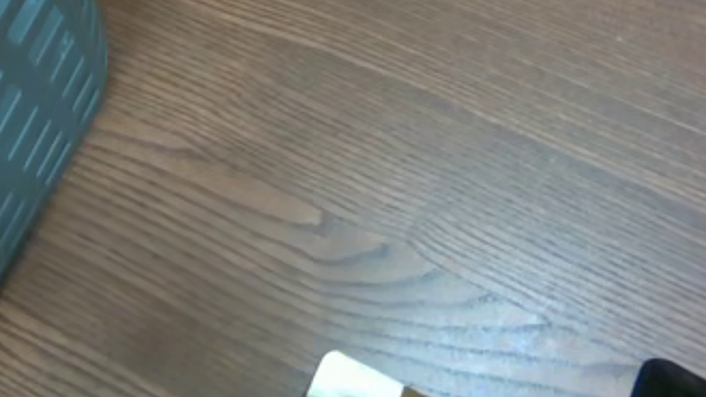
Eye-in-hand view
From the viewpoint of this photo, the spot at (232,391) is 37.0 cm away.
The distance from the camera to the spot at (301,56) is 41.0 cm.
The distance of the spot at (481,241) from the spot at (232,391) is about 15.7 cm.
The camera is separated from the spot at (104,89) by 37.9 cm.
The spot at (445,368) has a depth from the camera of 38.4 cm.
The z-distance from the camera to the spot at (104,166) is 38.5 cm.
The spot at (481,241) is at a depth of 39.9 cm.
